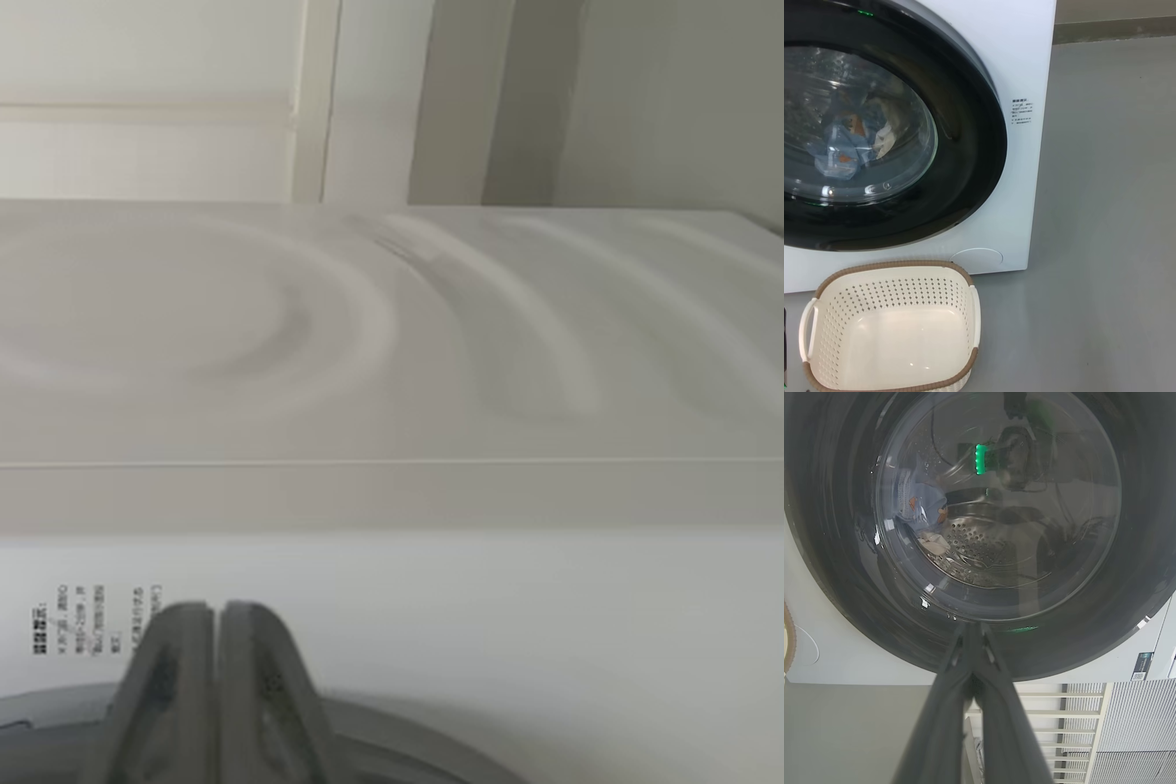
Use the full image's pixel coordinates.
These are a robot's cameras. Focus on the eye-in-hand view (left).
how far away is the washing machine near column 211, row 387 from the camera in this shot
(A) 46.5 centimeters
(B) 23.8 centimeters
(A)
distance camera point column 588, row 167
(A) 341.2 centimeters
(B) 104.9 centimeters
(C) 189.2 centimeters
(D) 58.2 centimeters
(B)
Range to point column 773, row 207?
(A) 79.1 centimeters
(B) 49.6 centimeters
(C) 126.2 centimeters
(A)
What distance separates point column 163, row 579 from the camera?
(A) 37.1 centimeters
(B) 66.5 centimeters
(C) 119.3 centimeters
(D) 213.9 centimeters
(A)
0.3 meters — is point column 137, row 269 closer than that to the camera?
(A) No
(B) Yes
(A)
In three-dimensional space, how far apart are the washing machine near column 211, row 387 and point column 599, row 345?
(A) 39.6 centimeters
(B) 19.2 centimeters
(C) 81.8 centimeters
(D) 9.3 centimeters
(B)
